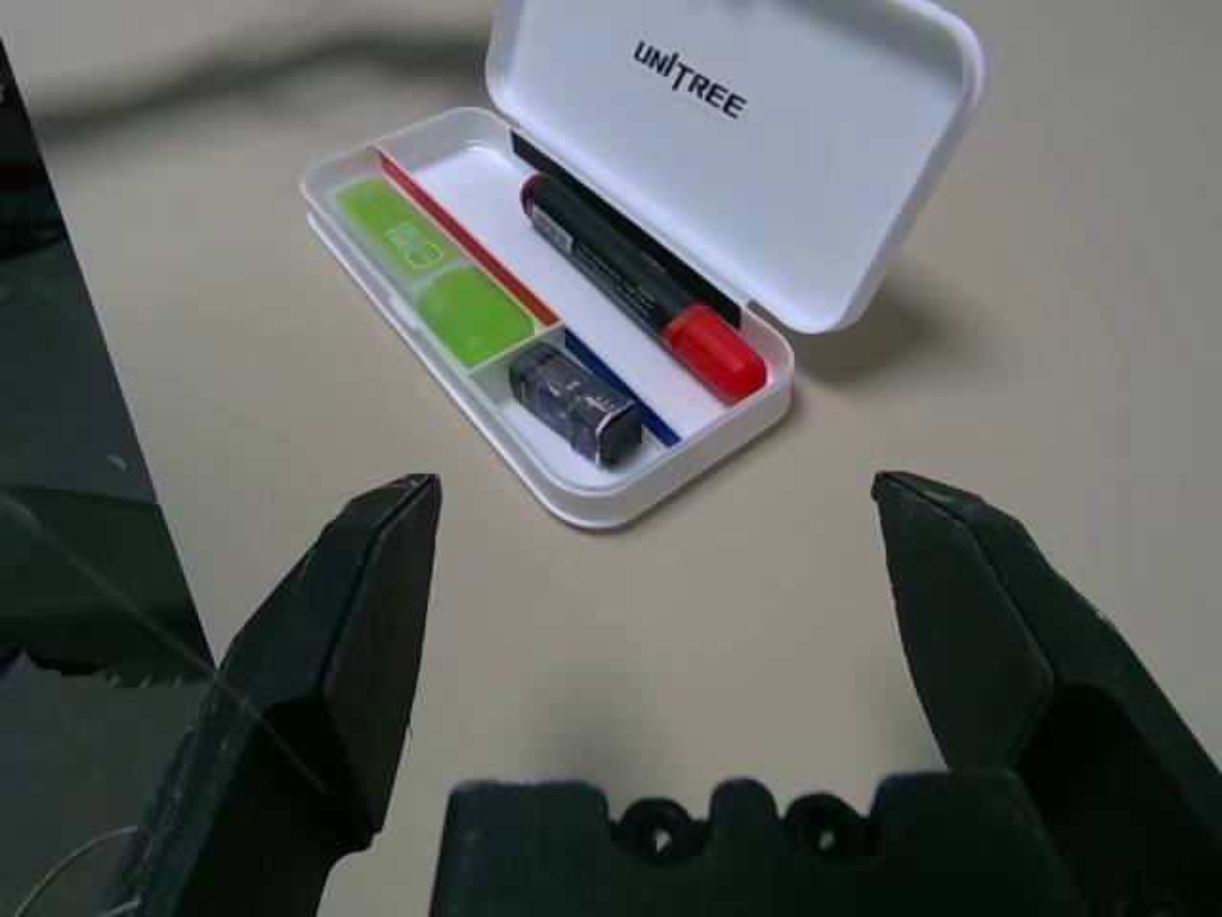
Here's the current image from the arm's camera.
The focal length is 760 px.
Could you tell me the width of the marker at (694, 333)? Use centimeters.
1.8 cm.
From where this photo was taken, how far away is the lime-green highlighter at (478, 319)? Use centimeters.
23.7 cm.
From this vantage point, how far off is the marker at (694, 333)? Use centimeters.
22.8 cm.
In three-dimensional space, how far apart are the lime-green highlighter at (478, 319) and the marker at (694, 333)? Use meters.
0.068 m.
